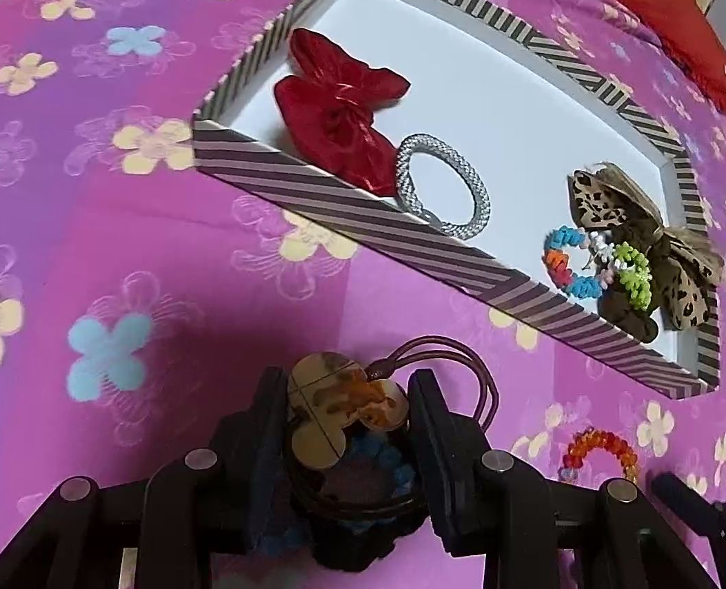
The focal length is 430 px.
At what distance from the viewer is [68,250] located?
150 millimetres

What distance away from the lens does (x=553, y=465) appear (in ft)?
0.61

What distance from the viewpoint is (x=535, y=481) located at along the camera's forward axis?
72mm

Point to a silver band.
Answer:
[445,184]

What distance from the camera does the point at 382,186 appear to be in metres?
0.20

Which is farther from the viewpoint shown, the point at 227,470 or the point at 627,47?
the point at 627,47

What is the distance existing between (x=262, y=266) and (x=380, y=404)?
0.09 metres

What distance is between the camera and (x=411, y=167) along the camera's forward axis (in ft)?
0.71

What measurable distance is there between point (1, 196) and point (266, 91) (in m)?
0.15

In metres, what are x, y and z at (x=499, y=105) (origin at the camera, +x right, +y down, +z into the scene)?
(0.095, -0.129, 0.262)

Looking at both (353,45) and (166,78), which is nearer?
(166,78)

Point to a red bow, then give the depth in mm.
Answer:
[339,113], 180 mm

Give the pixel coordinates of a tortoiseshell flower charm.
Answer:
(345, 399)

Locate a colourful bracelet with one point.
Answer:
(593, 260)

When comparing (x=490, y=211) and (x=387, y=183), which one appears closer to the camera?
(x=387, y=183)

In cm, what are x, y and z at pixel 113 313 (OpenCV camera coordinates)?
(-10.0, 0.8, 14.9)

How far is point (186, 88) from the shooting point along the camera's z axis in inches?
7.66

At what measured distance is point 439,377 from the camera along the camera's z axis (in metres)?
0.18

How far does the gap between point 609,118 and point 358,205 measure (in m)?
0.28

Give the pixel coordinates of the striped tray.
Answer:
[399, 228]

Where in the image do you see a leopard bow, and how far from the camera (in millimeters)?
(647, 236), 228 millimeters

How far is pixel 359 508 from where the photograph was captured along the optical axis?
0.12 m

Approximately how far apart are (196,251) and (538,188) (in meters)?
0.20
